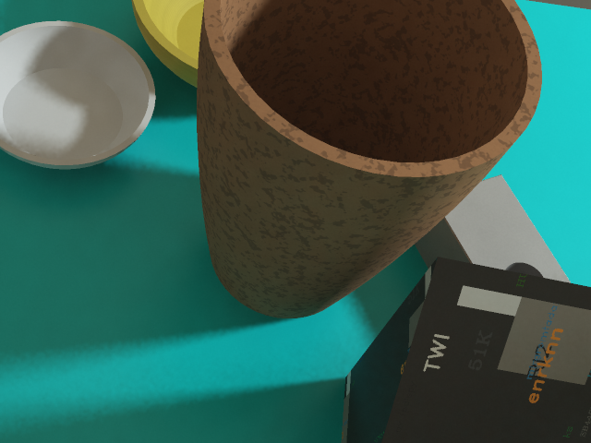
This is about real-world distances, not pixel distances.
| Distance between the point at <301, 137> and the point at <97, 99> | 17.8 centimeters |
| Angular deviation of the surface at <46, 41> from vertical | 31° |
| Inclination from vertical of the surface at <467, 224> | 90° |
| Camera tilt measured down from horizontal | 57° |
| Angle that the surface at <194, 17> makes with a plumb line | 90° |
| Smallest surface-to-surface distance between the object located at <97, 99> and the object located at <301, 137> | 3.8 centimeters |
